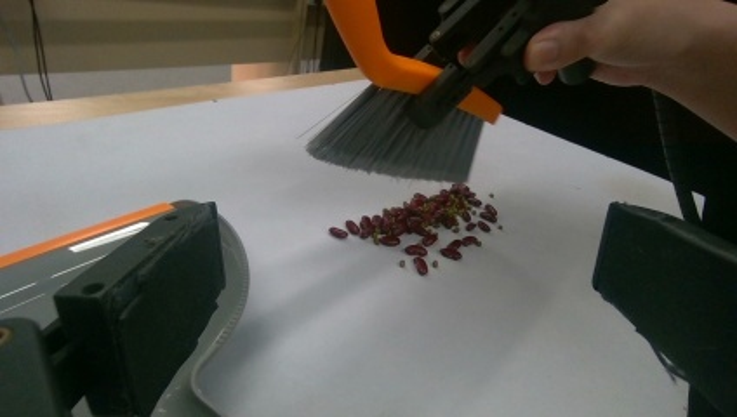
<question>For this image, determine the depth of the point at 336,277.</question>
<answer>About 25 cm.</answer>
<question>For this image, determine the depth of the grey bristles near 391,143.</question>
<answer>About 24 cm.</answer>
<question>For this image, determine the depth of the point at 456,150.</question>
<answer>About 27 cm.</answer>
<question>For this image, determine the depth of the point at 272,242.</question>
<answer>About 27 cm.</answer>
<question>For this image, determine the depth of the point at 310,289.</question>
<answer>About 24 cm.</answer>
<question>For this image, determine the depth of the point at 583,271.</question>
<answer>About 31 cm.</answer>
